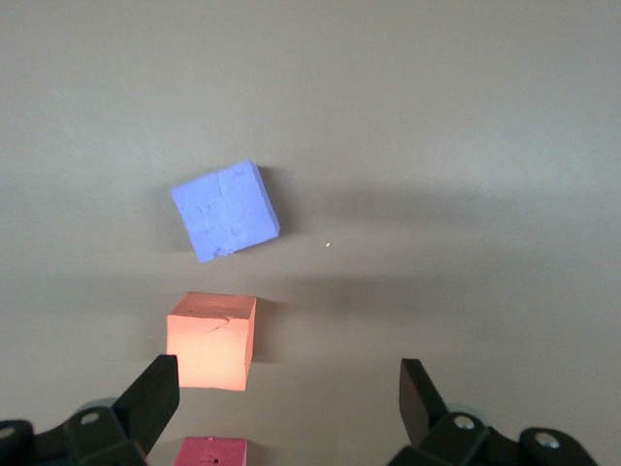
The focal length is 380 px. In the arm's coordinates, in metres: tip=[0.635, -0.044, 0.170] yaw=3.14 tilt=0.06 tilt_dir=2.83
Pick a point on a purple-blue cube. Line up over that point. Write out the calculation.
Purple-blue cube: at (225, 208)
Going straight down, the gripper lands at: (290, 285)
Gap right in the picture ≈ -0.044 m
Gap up in the picture ≈ 0.072 m
Picture right, in the arm's axes = (cos(yaw), sin(yaw)) = (cos(3.14), sin(3.14)) = (-1.000, 0.002)
Picture up, in the arm's axes = (-sin(yaw), cos(yaw)) = (-0.002, -1.000)
Move = gap right × picture right + gap up × picture up = -0.044 × (-1.000, 0.002) + 0.072 × (-0.002, -1.000) = (0.044, -0.072) m
New position = tip + move = (0.635, -0.044) + (0.044, -0.072) = (0.679, -0.116) m
Distance to move = √(0.044² + (-0.072)²) = 0.084 m
Lined up before the move (within 0.02 m)? 0.084 ≥ 0.02, so no
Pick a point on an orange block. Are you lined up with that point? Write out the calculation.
Orange block: at (210, 339)
Going straight down, the gripper lands at: (290, 285)
Gap right in the picture ≈ -0.061 m
Gap up in the picture ≈ -0.026 m
Picture right, in the arm's axes = (cos(yaw), sin(yaw)) = (cos(3.14), sin(3.14)) = (-1.000, 0.002)
Picture up, in the arm's axes = (-sin(yaw), cos(yaw)) = (-0.002, -1.000)
Move = gap right × picture right + gap up × picture up = -0.061 × (-1.000, 0.002) + (-0.026) × (-0.002, -1.000) = (0.061, 0.026) m
New position = tip + move = (0.635, -0.044) + (0.061, 0.026) = (0.696, -0.018) m
Distance to move = √(0.061² + 0.026²) = 0.066 m
Lined up (within 0.02 m)? 0.066 ≥ 0.02, so no
